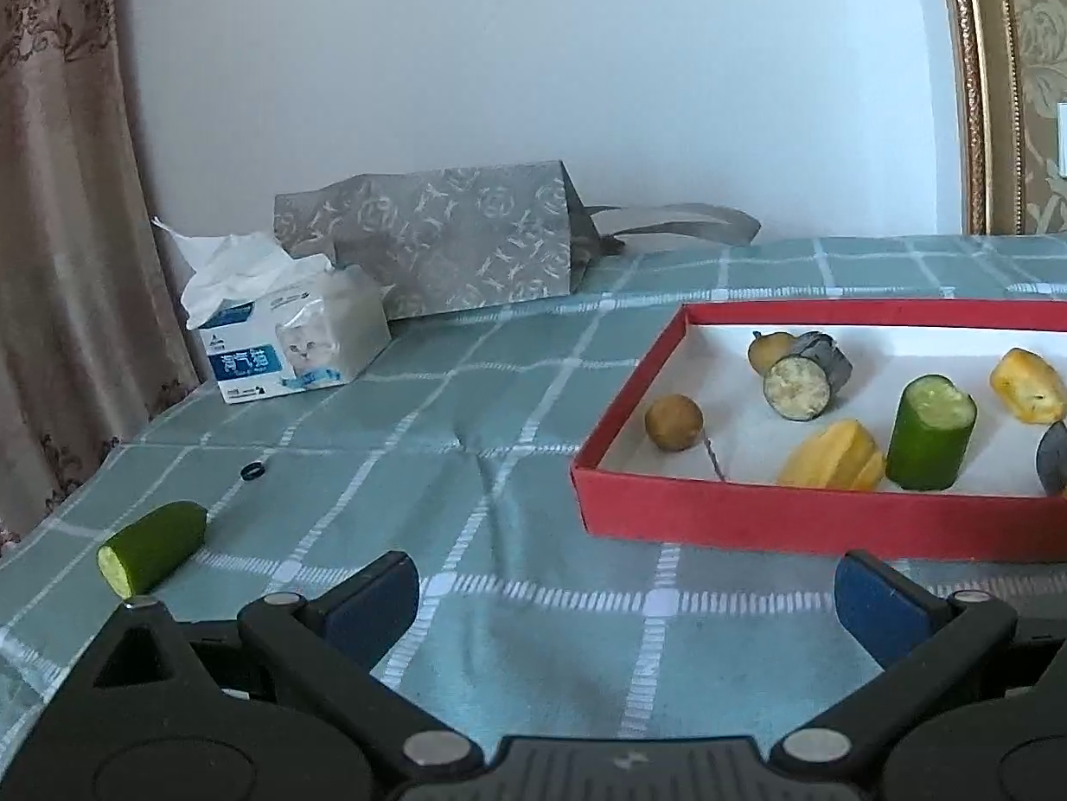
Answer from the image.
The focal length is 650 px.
### If you set aside whichever of the tissue pack and the upright cucumber chunk is farther from the camera, is the upright cucumber chunk what remains?
Yes.

### If the upright cucumber chunk and the small brown fruit seen at x=674, y=421 swapped places, which one would move leftward in the picture, the small brown fruit seen at x=674, y=421 or the upright cucumber chunk?
The upright cucumber chunk.

### If a detector's box slid from the small brown fruit seen at x=674, y=421 onto the upright cucumber chunk by mistake, did it slide left or right?
Right.

